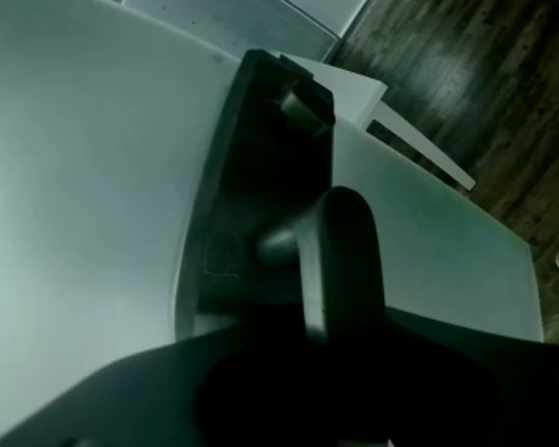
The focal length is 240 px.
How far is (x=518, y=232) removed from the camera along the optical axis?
582 mm

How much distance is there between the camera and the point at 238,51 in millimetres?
2030

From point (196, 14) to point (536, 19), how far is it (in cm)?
257.7

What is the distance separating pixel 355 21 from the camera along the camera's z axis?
6.138 feet

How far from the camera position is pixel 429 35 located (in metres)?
1.03

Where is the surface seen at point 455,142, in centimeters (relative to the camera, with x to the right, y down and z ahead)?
(80.6, -37.1, 85.4)

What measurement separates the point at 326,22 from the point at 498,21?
5.942 ft

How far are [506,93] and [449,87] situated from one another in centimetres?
33.1

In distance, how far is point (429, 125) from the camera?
1006mm

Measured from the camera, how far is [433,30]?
3.271ft

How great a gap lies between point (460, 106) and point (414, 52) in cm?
64.0

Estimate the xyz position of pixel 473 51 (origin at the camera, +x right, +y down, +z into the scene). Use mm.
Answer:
(960, -898, 758)

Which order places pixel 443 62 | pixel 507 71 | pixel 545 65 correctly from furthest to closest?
1. pixel 443 62
2. pixel 507 71
3. pixel 545 65

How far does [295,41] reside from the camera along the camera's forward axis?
2.02 metres

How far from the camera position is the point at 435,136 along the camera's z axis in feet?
3.16

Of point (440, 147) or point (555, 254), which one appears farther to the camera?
point (440, 147)

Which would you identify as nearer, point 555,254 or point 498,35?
point 555,254

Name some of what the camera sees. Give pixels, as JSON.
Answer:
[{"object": "lever", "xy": [342, 258]}, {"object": "plate", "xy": [243, 186]}]
